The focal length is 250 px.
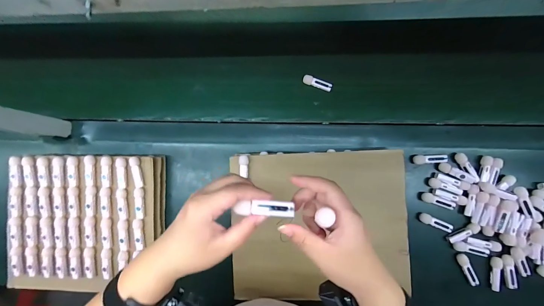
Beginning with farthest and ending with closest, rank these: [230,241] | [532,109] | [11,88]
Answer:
[11,88] → [532,109] → [230,241]

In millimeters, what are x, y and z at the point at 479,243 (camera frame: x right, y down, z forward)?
(426, 186, 520)

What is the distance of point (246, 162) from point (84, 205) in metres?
0.370

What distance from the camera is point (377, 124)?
0.567 metres

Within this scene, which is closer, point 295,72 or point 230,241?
point 230,241

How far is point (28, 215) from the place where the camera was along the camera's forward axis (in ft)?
1.851

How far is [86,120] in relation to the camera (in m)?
0.605

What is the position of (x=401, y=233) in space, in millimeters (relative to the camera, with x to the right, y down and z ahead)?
(251, 156, 492)

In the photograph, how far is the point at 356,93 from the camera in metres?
0.554

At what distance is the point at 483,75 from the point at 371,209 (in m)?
0.391

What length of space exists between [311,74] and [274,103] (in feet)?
0.348

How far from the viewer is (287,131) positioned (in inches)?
23.20

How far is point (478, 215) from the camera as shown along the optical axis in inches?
20.28

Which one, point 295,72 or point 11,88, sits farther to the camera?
point 11,88

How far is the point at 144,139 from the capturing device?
601mm

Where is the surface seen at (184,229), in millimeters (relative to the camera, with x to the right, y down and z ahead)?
(-84, 74, 243)

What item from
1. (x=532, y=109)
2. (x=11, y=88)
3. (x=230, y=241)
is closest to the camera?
(x=230, y=241)

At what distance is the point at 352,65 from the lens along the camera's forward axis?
541mm

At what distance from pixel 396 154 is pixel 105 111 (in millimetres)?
823

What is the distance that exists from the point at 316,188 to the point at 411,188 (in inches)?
14.91

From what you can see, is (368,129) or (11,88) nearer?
(368,129)

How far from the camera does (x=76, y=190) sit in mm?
553

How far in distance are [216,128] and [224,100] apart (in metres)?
0.071
